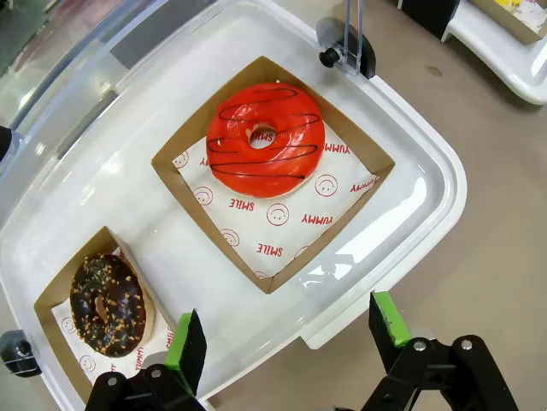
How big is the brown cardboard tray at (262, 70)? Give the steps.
Real size: about 13.9 cm
Opposite edges: (206, 234), (333, 106)
Apparent size = sqrt((333 - 206)^2 + (234 - 106)^2) = 180 px
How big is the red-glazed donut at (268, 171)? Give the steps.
Real size: about 8.9 cm
Opposite edges: (207, 140), (324, 140)
Apparent size = 324 - 207 = 117 px
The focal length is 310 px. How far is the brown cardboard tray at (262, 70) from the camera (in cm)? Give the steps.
Depth = focal length * real size / apparent size = 310 * 13.9 / 180 = 23.9 cm
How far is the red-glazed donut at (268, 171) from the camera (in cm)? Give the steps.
Depth = focal length * real size / apparent size = 310 * 8.9 / 117 = 23.6 cm
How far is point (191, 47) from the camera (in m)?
0.283
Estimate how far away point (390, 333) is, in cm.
10.4
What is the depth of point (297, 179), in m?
0.220
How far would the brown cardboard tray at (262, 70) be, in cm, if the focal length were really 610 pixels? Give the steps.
Depth = focal length * real size / apparent size = 610 * 13.9 / 180 = 47.1 cm
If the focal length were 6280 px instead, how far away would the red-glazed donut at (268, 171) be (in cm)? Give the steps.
Depth = focal length * real size / apparent size = 6280 * 8.9 / 117 = 477.7 cm
